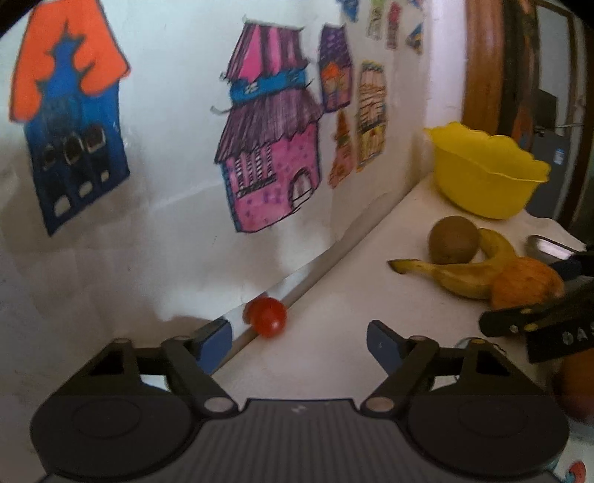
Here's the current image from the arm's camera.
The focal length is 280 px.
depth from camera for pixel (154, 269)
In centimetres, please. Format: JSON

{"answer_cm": 9.9}

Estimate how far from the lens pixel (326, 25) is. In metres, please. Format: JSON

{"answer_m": 0.125}

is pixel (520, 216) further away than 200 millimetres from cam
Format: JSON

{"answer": true}

